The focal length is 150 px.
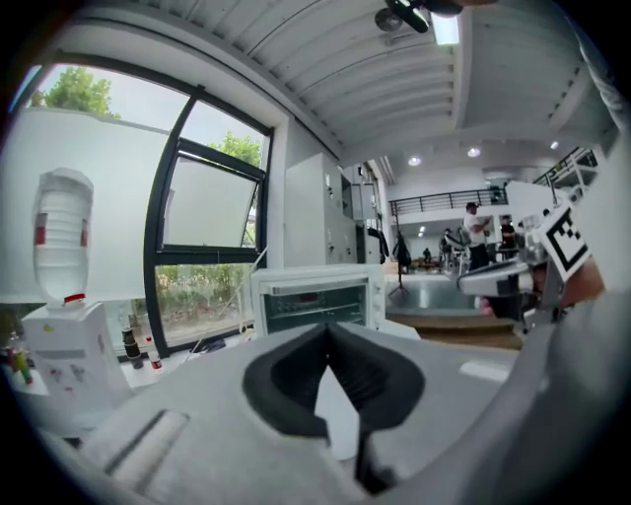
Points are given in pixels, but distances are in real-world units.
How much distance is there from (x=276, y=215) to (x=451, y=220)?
6.559 metres

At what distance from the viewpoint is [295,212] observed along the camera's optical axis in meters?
1.158

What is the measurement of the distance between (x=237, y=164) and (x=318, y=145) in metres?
1.174

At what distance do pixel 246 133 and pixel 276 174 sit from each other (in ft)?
2.047

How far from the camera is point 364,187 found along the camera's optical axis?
147.8 cm

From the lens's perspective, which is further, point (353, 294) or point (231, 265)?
point (231, 265)

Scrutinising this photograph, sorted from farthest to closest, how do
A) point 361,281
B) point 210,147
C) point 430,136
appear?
point 430,136, point 210,147, point 361,281

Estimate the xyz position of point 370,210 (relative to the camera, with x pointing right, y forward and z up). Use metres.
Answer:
(0.482, 1.457, 0.408)

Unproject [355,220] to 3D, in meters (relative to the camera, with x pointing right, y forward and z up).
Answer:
(0.331, 1.481, 0.306)

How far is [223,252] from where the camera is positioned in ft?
3.454

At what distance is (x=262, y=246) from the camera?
4.385ft

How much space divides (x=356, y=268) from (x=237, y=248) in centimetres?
108.5

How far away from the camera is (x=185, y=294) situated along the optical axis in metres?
0.873

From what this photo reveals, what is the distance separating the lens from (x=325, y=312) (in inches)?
17.99

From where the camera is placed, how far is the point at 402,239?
232.5 cm

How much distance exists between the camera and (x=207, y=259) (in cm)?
95.1

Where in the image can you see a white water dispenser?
(64,360)

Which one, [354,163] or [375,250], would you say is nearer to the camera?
[375,250]
